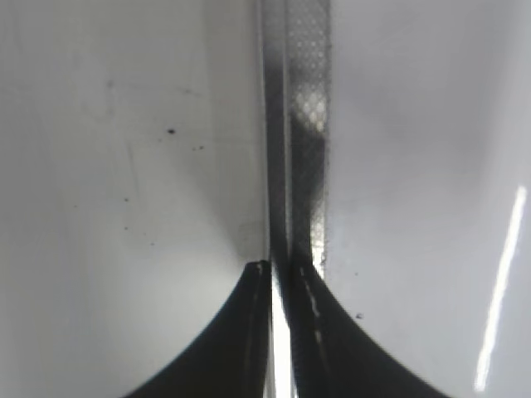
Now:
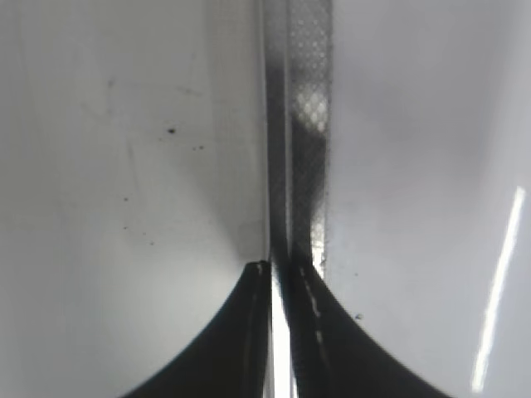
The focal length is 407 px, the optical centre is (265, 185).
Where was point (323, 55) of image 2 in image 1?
[321, 54]
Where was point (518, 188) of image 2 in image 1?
[520, 187]
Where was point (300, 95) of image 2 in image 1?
[299, 95]
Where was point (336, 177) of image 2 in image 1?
[336, 177]
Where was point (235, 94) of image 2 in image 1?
[234, 94]
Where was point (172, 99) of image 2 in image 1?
[171, 100]
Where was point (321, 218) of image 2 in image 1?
[321, 217]
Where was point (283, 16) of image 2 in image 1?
[282, 16]
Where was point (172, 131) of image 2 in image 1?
[171, 132]
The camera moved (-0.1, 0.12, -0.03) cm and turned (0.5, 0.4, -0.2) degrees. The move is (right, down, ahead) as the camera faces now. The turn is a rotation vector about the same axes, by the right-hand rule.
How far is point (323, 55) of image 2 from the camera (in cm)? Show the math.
In image 1: (321, 54)
Lens distortion: small
Corrected for the turn = (321, 54) rotated by (-0.5, -0.4, 0.2) degrees = (318, 58)
Parallax in x = 318 − 323 = -5 px, too small to triangulate
Depth ≈ 10.8 cm
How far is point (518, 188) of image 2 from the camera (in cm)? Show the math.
In image 1: (520, 187)
Lens distortion: small
Corrected for the turn = (520, 187) rotated by (-0.5, -0.4, 0.2) degrees = (516, 191)
Parallax in y = 191 − 188 = 3 px, too small to triangulate
Depth ≈ 12.5 cm
